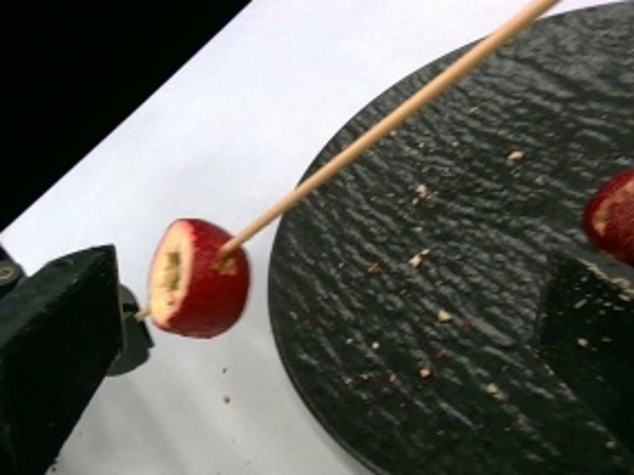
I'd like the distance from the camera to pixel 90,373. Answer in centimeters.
~7.6 cm

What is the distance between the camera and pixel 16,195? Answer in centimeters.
~95.7 cm

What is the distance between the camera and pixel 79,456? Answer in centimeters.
~21.9 cm

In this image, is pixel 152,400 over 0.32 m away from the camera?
Nope

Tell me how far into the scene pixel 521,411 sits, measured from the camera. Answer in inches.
~5.3 in

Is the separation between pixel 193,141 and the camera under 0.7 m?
Yep

